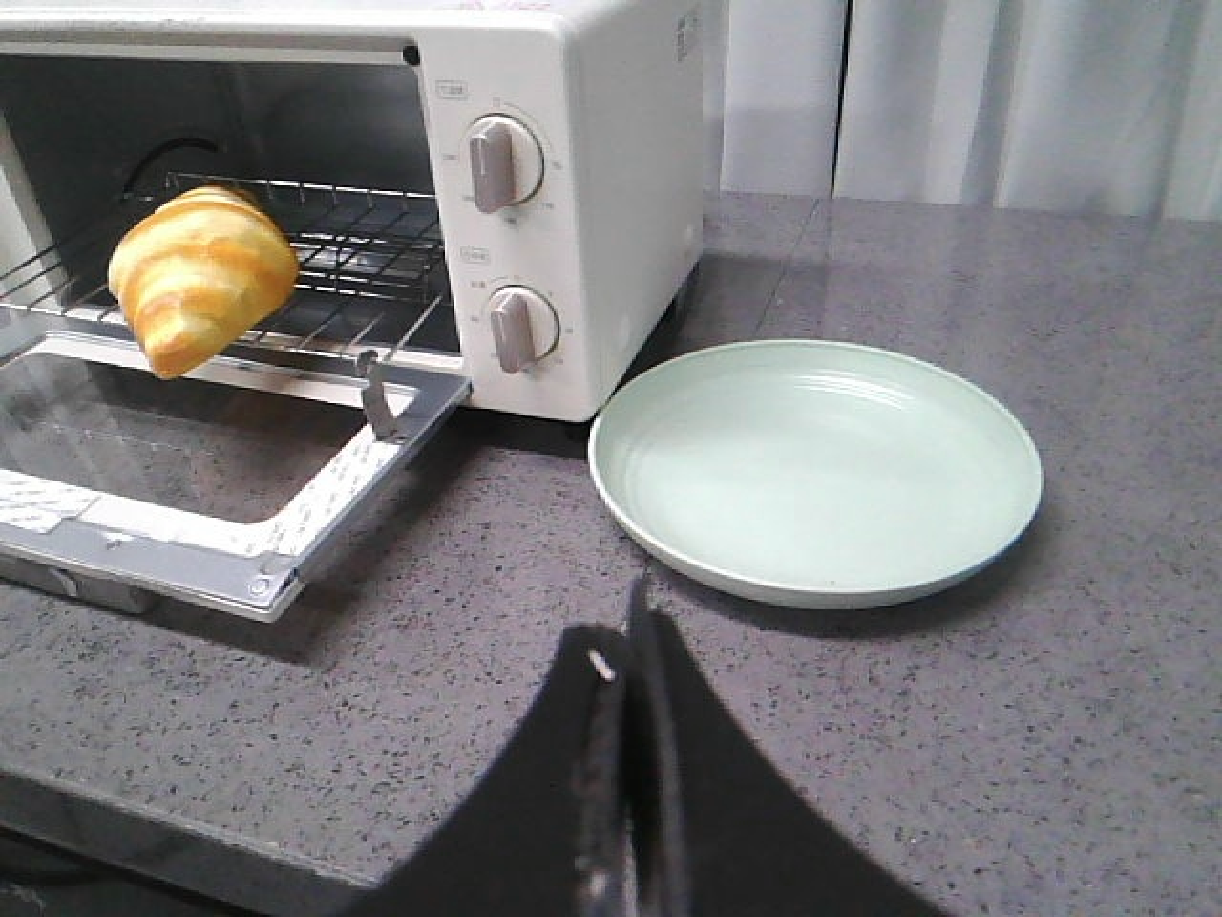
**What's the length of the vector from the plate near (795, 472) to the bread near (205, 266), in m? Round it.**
Approx. 0.28 meters.

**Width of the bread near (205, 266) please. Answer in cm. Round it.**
Approx. 8 centimeters.

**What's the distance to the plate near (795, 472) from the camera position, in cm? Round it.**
Approx. 44 centimeters.

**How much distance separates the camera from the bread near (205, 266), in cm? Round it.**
Approx. 42 centimeters.

